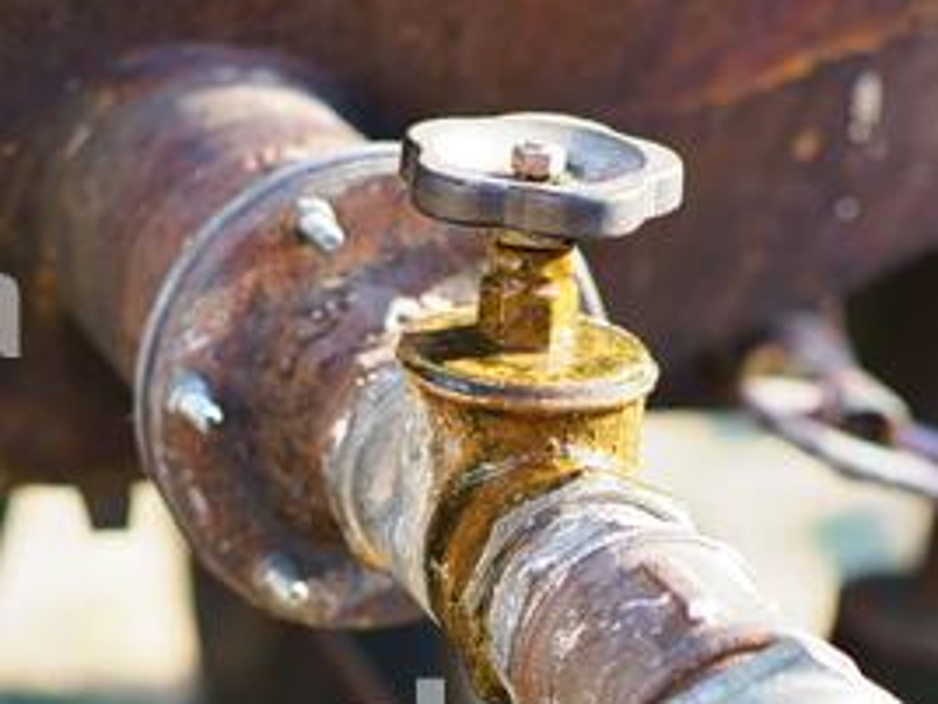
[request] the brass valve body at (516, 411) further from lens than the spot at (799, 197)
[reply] no
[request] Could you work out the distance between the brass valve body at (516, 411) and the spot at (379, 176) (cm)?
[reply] 18 centimetres
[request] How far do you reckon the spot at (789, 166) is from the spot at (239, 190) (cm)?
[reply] 31 centimetres
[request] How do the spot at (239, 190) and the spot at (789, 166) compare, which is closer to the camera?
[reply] the spot at (239, 190)
